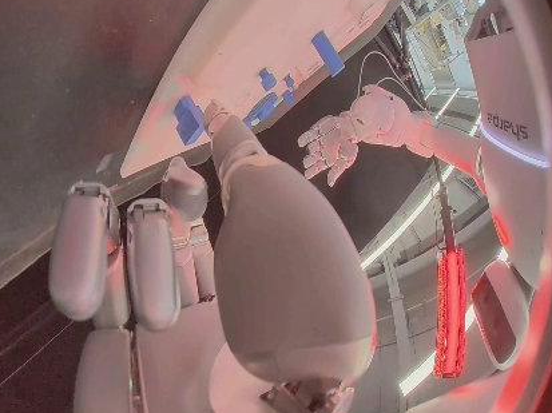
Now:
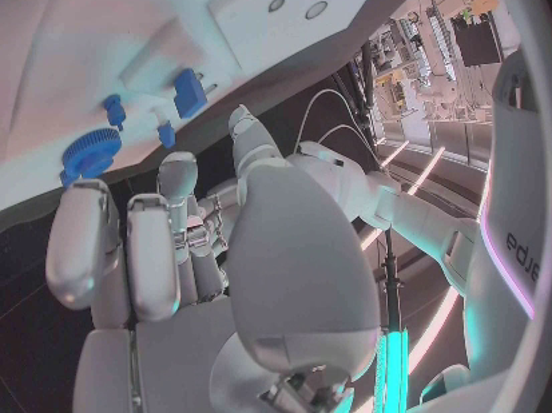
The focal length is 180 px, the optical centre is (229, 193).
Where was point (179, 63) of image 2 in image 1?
[312, 62]
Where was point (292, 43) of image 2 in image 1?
[350, 40]
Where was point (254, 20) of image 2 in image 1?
[340, 41]
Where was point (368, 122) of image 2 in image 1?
[410, 72]
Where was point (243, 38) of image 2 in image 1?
[334, 47]
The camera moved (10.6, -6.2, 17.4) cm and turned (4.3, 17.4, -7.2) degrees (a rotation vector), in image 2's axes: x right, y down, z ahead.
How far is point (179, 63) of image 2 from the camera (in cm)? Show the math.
Match in image 1: (312, 62)
Lens distortion: too large to triangulate
Depth by eye ≈ 11.1 cm
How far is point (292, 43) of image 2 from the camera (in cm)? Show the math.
Match in image 1: (350, 40)
Lens distortion: too large to triangulate
Depth by eye ≈ 16.4 cm
